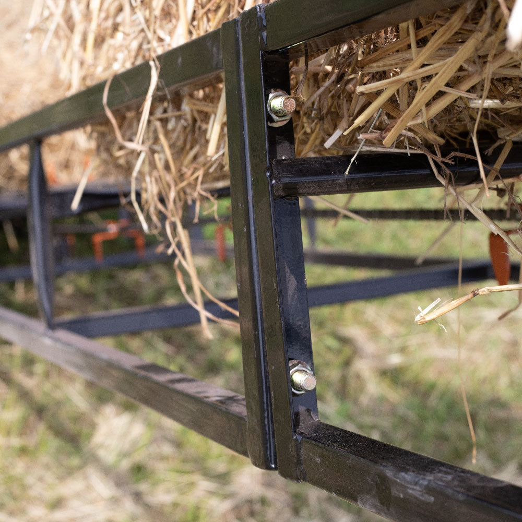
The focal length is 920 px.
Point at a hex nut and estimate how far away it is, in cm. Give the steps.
Pixel: (280, 107)
Edges: (278, 126), (281, 91)
Span in the image = √((281 - 278)² + (126 - 91)²) = 35 px
Physical span ≈ 3.1 cm
Depth = focal length × physical span / span in the image = 920 × 3.1 / 35 = 81.5 cm
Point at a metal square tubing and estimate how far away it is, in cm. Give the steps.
Pixel: (265, 241)
Edges: (247, 14), (287, 475)
Span in the image = √((287 - 247)² + (475 - 14)²) = 463 px
Physical span ≈ 41.6 cm
Depth = focal length × physical span / span in the image = 920 × 41.6 / 463 = 82.7 cm
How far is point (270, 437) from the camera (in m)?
0.858
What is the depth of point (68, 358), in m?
1.300
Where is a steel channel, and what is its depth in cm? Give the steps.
Pixel: (315, 299)
Edges: (58, 327), (519, 268)
Span in the image = √((519 - 58)² + (327 - 268)²) = 465 px
Physical span ≈ 80.2 cm
Depth = focal length × physical span / span in the image = 920 × 80.2 / 465 = 158.7 cm
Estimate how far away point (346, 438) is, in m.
0.800
